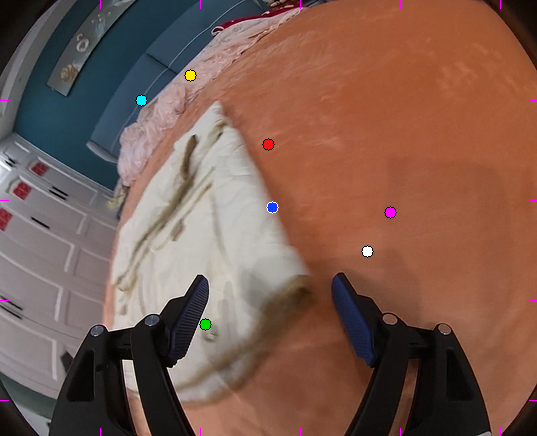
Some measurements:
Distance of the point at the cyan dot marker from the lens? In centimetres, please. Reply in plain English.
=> I'd estimate 120.7 cm.
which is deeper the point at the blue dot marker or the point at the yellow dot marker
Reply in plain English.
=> The more distant is the point at the yellow dot marker.
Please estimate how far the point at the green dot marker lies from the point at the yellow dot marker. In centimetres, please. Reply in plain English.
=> The distance is about 137.0 cm.
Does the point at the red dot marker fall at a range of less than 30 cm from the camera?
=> yes
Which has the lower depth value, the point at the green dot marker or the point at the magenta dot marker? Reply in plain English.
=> The point at the magenta dot marker is closer.
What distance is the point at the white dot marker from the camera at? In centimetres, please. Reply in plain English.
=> The depth is 11.3 cm.
